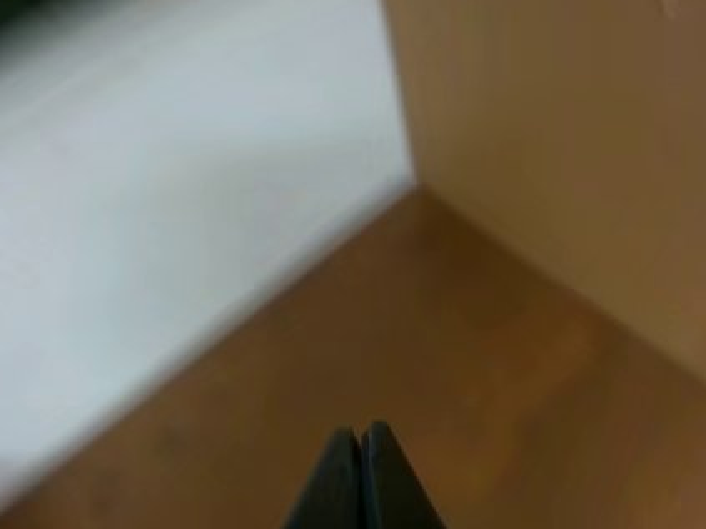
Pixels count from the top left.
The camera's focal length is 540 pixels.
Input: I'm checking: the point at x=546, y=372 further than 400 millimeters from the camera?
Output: yes
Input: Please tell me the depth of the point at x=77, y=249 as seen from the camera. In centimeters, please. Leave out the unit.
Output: 48.8
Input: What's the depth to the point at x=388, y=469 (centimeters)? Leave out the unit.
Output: 7.5
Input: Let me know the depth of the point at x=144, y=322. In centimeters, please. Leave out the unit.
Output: 59.3
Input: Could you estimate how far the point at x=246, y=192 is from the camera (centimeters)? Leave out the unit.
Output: 57.7
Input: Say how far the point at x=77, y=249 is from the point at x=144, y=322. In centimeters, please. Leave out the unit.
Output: 13.2
